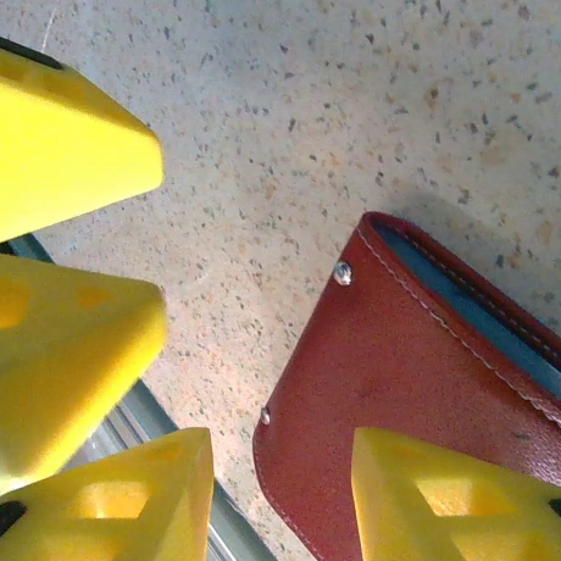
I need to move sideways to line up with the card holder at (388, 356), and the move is 2.7 cm right.
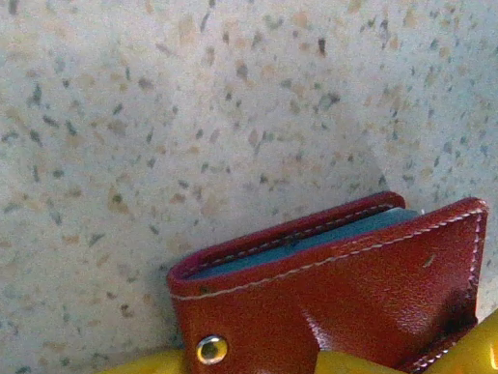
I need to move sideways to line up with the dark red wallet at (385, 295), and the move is 3.2 cm right.
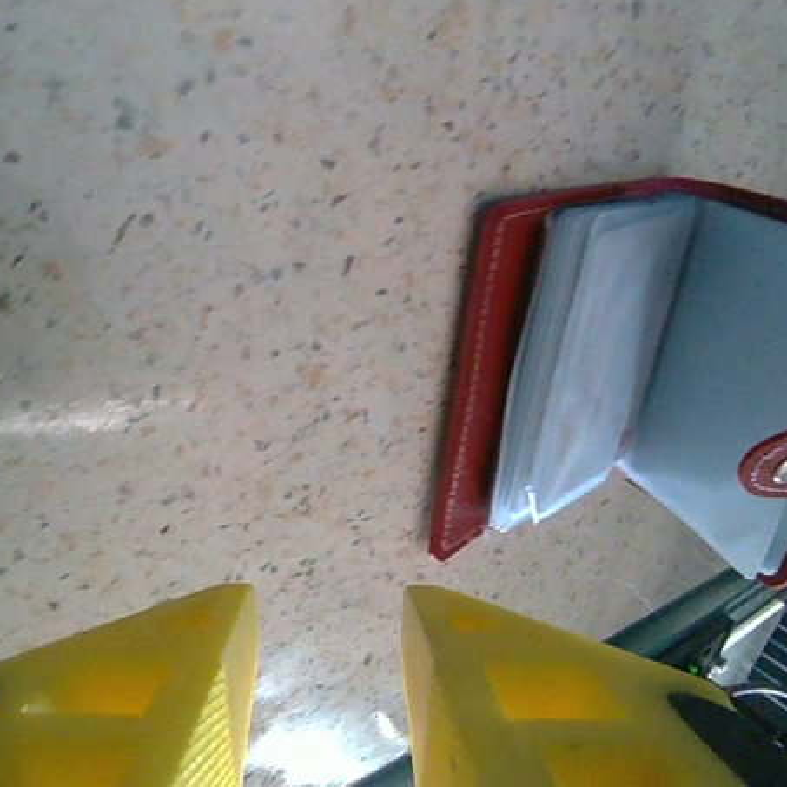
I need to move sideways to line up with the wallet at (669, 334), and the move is 10.4 cm right.
